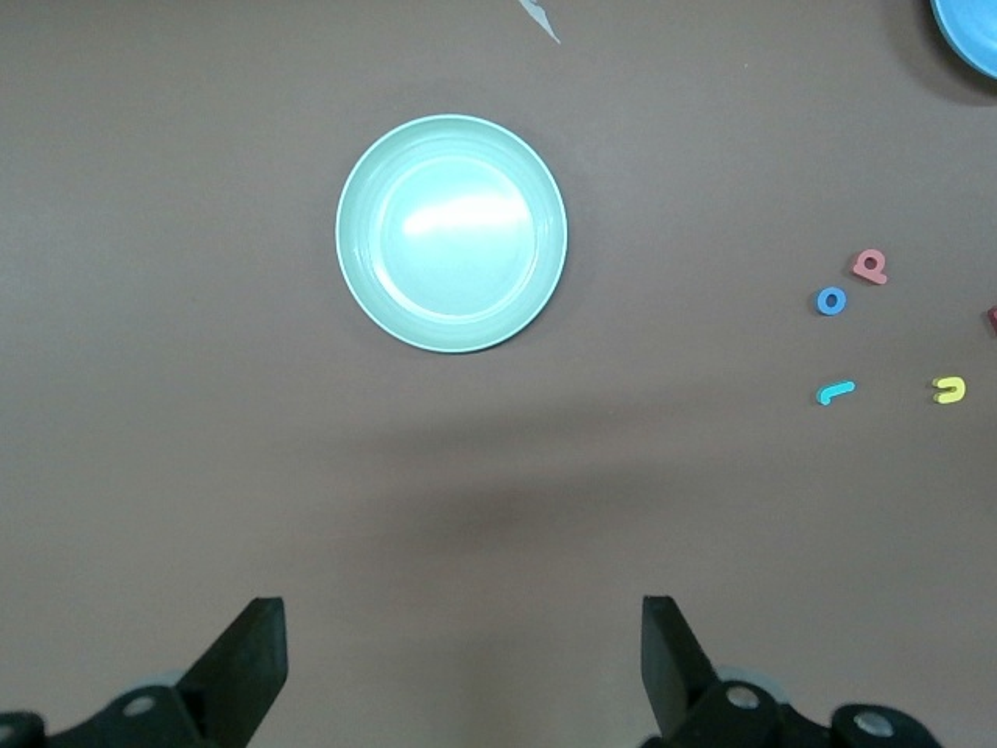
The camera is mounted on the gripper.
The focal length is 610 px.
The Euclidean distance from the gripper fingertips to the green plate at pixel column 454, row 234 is 41.6 cm.
